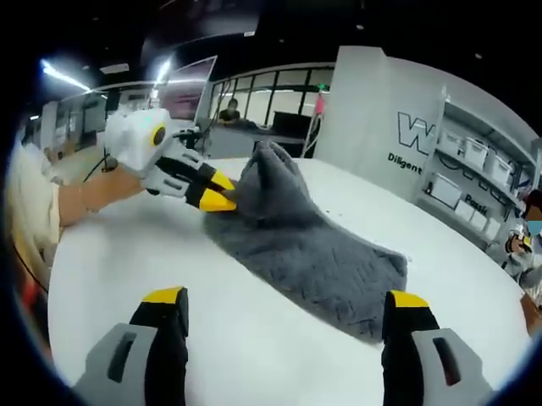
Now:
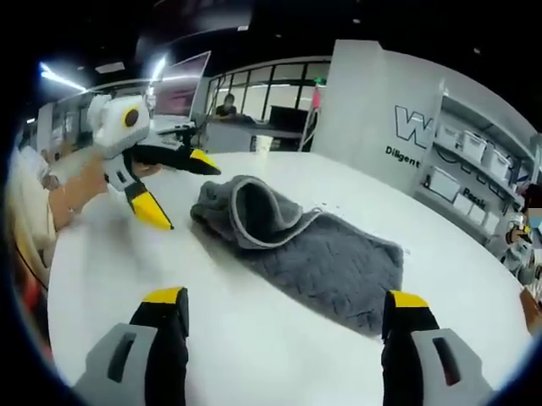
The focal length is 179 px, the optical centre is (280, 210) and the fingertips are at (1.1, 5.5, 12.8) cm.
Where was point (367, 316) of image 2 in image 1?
[368, 324]
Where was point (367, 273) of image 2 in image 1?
[370, 282]
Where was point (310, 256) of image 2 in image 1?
[315, 263]
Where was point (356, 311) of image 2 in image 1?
[359, 318]
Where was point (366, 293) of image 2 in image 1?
[369, 301]
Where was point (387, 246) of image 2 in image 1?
[391, 256]
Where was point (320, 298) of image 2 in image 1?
[323, 304]
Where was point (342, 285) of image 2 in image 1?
[346, 292]
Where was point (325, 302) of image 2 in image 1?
[328, 308]
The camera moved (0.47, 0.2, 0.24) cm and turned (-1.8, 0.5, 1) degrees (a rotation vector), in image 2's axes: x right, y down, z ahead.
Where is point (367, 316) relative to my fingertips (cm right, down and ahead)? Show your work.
In image 1: (368, 324)
Lens distortion: too large to triangulate
Depth: about 15.1 cm
Right of the camera: about 9.3 cm
Down from the camera: about 11.4 cm
From the fingertips = (right, down, depth) - fingertips = (9.3, 11.4, 15.1) - (1.1, 5.5, 12.8) = (8.2, 5.9, 2.3) cm
Is that point where the fingertips would close? no
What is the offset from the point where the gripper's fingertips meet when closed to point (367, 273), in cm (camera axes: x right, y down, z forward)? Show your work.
In image 1: (370, 282)
Lens distortion: too large to triangulate
Depth: about 20.8 cm
Right of the camera: about 11.5 cm
Down from the camera: about 8.4 cm
From the fingertips = (right, down, depth) - fingertips = (11.5, 8.4, 20.8) - (1.1, 5.5, 12.8) = (10.4, 2.9, 8.0) cm
Is that point where the fingertips would close? no
